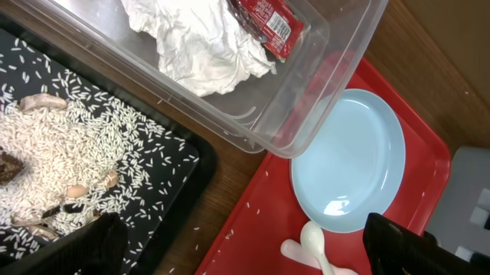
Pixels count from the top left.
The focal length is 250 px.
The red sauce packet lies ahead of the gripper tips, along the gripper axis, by twenty-two centimetres.
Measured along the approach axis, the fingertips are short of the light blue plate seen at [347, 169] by twenty-one centimetres.
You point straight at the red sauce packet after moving three centimetres right and eight centimetres up.
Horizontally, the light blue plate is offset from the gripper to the right.
